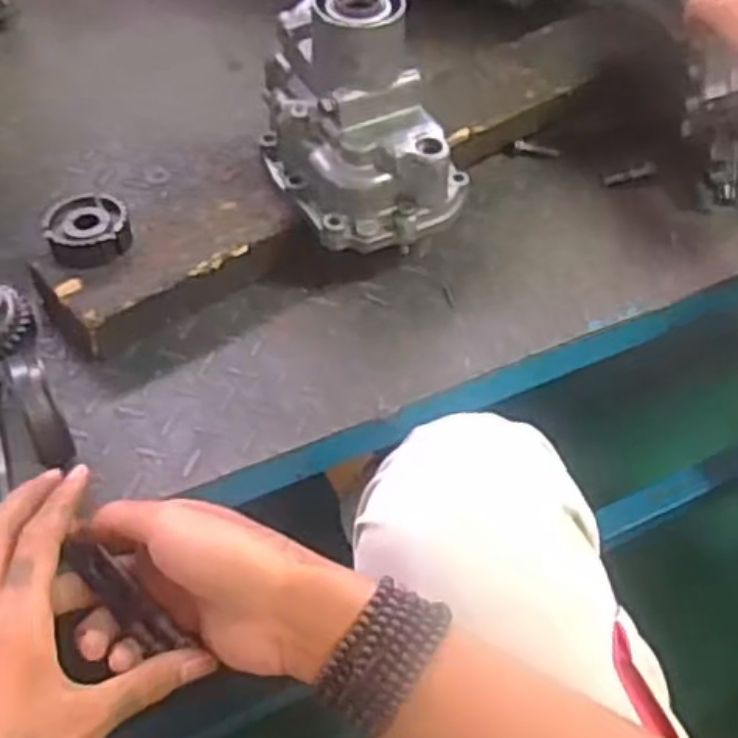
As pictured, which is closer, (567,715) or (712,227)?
(567,715)

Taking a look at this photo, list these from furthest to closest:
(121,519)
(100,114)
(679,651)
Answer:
(679,651)
(100,114)
(121,519)

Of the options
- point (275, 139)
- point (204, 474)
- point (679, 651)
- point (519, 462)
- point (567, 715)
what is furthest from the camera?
point (679, 651)

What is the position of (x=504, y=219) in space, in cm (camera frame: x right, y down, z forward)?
(11.3, -12.4, 77.1)

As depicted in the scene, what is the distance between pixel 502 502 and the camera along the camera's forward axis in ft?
1.595

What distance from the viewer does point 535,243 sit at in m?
0.755

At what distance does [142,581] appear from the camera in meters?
0.480

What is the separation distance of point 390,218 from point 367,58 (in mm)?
111

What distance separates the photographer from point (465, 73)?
0.815 meters

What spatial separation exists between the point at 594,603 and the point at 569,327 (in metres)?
0.268

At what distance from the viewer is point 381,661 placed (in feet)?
1.351

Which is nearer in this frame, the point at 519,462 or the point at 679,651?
the point at 519,462

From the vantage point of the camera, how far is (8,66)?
89.6cm

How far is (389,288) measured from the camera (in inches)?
28.13

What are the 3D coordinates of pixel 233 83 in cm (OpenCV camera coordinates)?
(-13.2, -28.0, 91.4)

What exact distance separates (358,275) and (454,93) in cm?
20.0

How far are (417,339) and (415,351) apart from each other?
0.012 m

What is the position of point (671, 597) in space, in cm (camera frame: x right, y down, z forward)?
(41.1, 31.0, 124.1)

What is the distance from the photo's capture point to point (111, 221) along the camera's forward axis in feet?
2.193

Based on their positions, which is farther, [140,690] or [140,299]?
[140,299]

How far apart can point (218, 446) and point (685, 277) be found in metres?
0.400

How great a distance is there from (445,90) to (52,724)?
597 mm

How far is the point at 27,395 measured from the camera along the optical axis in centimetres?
55.7
